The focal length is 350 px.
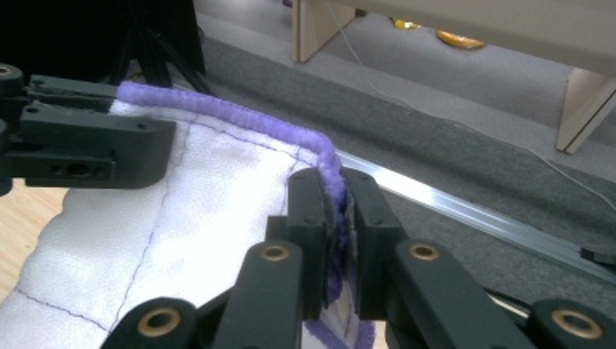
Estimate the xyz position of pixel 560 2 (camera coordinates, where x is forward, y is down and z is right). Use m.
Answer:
(1.071, -0.520, 0.763)

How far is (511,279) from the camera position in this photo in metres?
1.023

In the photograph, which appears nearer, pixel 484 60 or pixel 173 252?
pixel 173 252

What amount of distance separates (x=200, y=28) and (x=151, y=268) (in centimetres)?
205.4

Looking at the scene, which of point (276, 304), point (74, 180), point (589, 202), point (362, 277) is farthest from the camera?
point (589, 202)

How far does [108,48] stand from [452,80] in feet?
4.800

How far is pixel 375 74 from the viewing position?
1639mm

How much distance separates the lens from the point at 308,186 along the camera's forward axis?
9.0 centimetres

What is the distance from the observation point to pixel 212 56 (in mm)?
1716

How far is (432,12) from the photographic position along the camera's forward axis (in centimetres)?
127.6

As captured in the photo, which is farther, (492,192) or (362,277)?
(492,192)

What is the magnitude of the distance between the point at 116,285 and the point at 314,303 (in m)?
0.063

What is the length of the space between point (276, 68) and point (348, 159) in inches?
26.22

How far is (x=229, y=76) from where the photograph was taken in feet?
5.288

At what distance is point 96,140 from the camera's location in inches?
3.82

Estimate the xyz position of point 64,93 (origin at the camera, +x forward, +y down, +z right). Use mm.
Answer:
(104, -25, -76)

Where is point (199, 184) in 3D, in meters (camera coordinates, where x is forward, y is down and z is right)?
(0.107, 0.003, -0.034)

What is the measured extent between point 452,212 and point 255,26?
1422 millimetres

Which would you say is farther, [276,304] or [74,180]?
[74,180]

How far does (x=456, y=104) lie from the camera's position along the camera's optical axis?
59.97 inches

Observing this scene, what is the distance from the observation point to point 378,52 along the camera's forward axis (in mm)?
1764

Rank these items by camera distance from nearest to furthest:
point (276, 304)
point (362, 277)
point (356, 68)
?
1. point (276, 304)
2. point (362, 277)
3. point (356, 68)

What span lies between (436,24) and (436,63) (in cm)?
44.8
